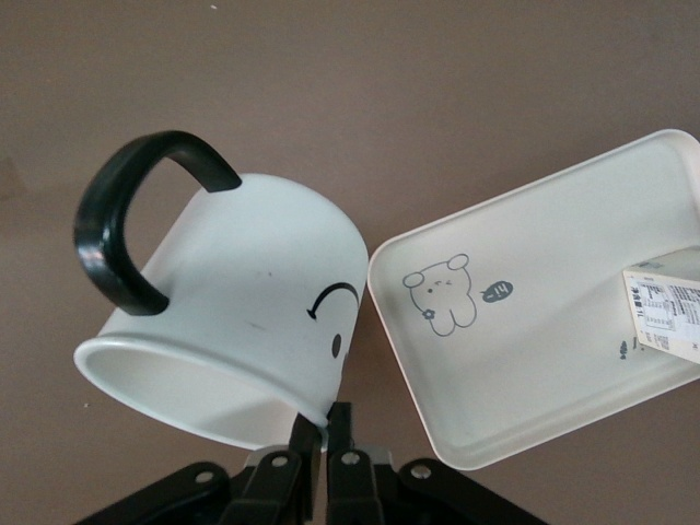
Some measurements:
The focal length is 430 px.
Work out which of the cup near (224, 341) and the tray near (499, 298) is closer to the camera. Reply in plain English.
Weighing the cup near (224, 341) against the tray near (499, 298) for camera distance, the nearer is the cup.
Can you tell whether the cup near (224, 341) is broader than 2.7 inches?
Yes.
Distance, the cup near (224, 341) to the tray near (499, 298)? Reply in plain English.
The vector from the cup near (224, 341) to the tray near (499, 298) has a length of 298 millimeters.
